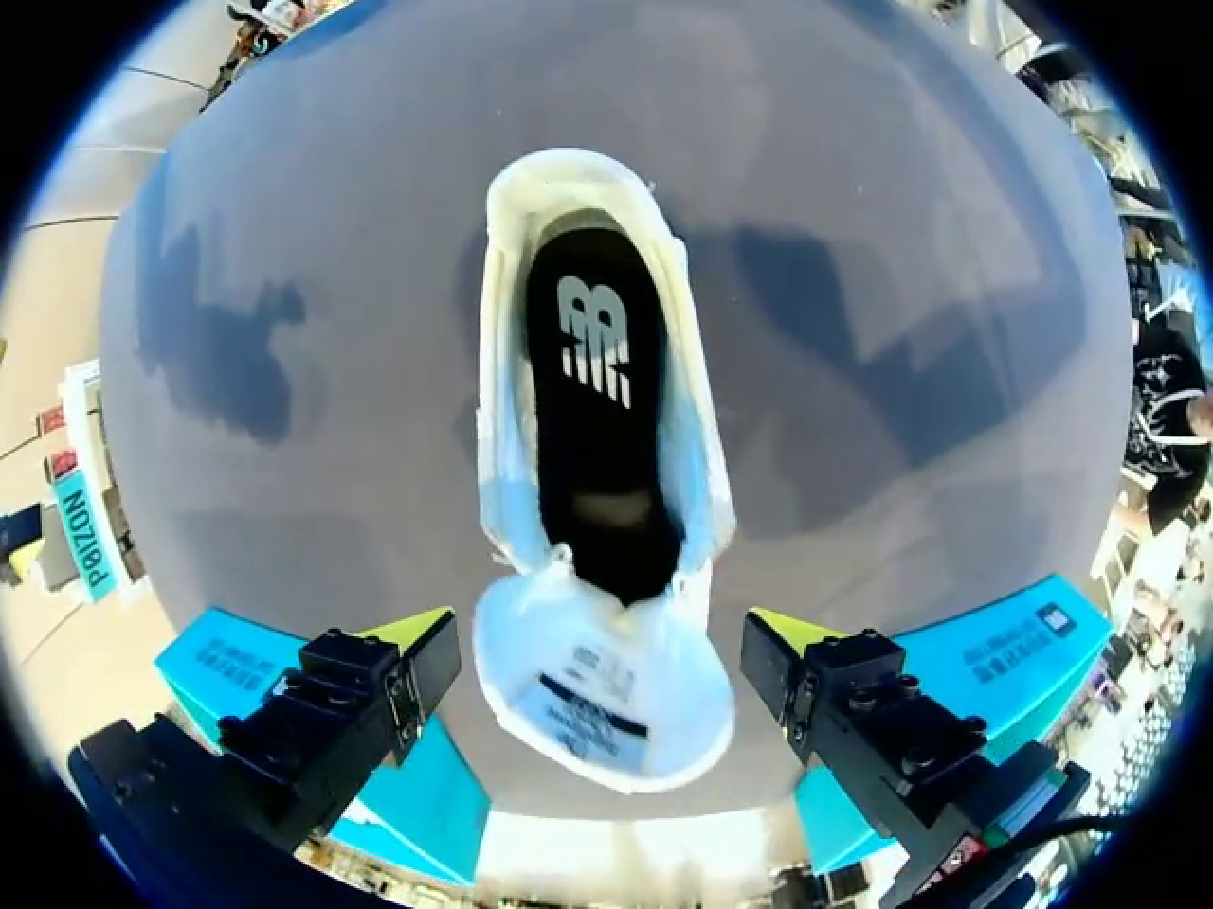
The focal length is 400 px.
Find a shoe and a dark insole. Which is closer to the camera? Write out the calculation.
Shoe: at (599, 455), depth ≈ 18.6 cm
Dark insole: at (596, 326), depth ≈ 16.3 cm
Depths: 16.3 < 18.6
Closer to the camera: dark insole
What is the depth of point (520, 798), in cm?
37.0
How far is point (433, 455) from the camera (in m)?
0.232
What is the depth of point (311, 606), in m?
0.284
